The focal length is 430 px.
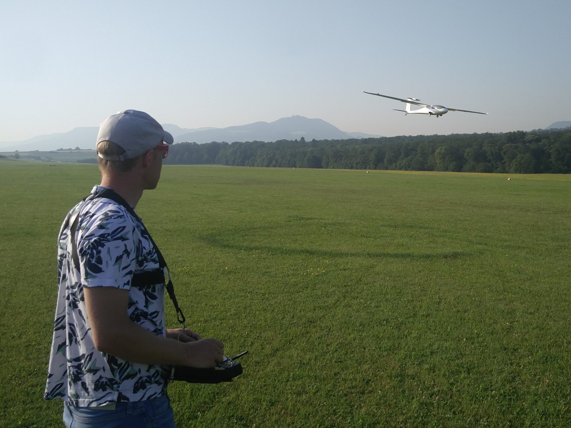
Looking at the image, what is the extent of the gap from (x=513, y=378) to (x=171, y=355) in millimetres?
4634

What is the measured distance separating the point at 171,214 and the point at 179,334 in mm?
17470

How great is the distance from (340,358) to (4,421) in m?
3.69

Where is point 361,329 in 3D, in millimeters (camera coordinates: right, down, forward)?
(1147, 1740, 6448)

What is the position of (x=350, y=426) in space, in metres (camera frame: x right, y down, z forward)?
(0.63, 2.06, 4.14)

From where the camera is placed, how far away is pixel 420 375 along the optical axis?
5.07 meters

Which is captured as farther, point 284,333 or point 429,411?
point 284,333

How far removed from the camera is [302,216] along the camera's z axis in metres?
18.7

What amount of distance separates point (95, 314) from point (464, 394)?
14.2 feet

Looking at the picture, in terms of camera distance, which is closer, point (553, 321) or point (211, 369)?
point (211, 369)

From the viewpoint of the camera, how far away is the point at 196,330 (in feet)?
20.9

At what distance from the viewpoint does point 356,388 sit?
4.77 m

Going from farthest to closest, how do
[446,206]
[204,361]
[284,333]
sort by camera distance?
[446,206] > [284,333] > [204,361]

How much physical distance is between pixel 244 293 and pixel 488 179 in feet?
173

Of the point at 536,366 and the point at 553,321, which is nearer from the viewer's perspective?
the point at 536,366

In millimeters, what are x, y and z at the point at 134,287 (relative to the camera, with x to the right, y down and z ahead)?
(-683, 331, 1915)

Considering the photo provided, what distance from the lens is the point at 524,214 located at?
67.5 feet

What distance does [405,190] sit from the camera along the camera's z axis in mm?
35163

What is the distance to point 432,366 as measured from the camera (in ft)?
17.4

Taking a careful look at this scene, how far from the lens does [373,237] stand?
13997 millimetres

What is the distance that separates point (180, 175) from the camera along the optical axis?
198ft

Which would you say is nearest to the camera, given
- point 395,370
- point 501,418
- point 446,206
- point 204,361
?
point 204,361

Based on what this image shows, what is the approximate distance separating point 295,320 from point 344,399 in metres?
2.26
